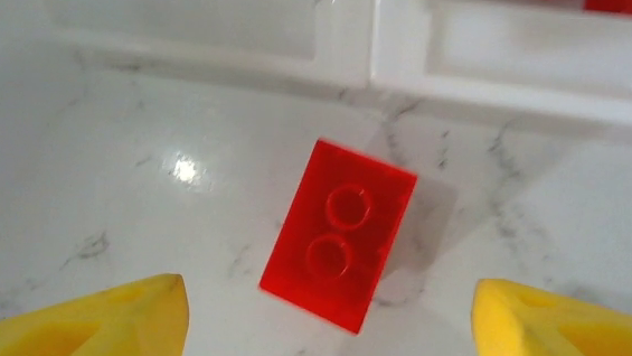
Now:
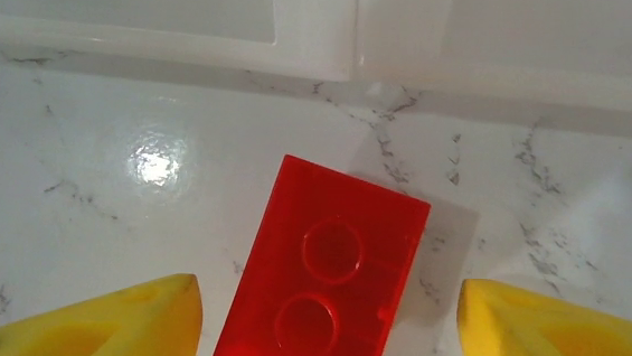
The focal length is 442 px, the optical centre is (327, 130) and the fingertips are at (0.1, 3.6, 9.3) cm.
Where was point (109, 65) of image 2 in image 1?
[187, 72]
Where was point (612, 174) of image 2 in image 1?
[562, 164]
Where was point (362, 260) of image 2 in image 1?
[369, 213]
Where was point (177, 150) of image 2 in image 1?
[236, 137]
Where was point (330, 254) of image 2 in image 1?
[346, 209]
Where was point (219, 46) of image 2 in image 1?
[275, 62]
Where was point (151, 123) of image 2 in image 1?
[218, 116]
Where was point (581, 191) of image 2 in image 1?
[537, 177]
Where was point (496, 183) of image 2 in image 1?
[473, 168]
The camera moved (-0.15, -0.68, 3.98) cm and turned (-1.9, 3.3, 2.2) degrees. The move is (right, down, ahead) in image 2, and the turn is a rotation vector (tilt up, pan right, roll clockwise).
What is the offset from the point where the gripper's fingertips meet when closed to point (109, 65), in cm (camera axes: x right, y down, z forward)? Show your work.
Match in image 1: (187, 72)
Lens distortion: small
Corrected for the turn = (187, 72) rotated by (1.9, -3.3, -2.2) degrees = (155, 62)
Disparity in x = 155 − 109 = 46 px
Pixels from centre = 155 − 327 = -172 px
Depth = (focal length × move right − pixels from centre × move ahead) ÷ disparity = (442 × (-0.15) − (-172) × 3.98) ÷ 46 = (-66.3 − (-684.56)) ÷ 46 = 618.26 ÷ 46 = 13.4 cm
Right of the camera = (x − centre x) × depth ÷ focal length = (109 − 327) × 13.4 ÷ 442 = -6.6 cm
Down from the camera = (y − centre y) × depth ÷ focal length = (65 − 130) × 13.4 ÷ 442 = -2.0 cm
From the fingertips = (right, down, depth) − fingertips = (-6.6, -2.0, 13.4) − (0.1, 3.6, 9.3) = (-6.7, -5.6, 4.1) cm
Between the fingers? no
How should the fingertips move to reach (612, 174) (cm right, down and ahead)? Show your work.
Match in image 1: (562, 164)
Lens distortion: small
Corrected for the turn = (562, 164) rotated by (1.9, -3.3, -2.2) degrees = (531, 140)
Disparity in x = 531 − 612 = -81 px
Pixels from centre = 531 − 327 = 204 px
Depth = (focal length × move right − pixels from centre × move ahead) ÷ disparity = (442 × (-0.15) − 204 × 3.98) ÷ (-81) = (-66.3 − 811.92) ÷ (-81) = -878.22 ÷ (-81) = 10.8 cm
Right of the camera = (x − centre x) × depth ÷ focal length = (612 − 327) × 10.8 ÷ 442 = 7.0 cm
Down from the camera = (y − centre y) × depth ÷ focal length = (174 − 130) × 10.8 ÷ 442 = 1.1 cm
From the fingertips = (right, down, depth) − fingertips = (7.0, 1.1, 10.8) − (0.1, 3.6, 9.3) = (6.9, -2.5, 1.5) cm
Between the fingers? no
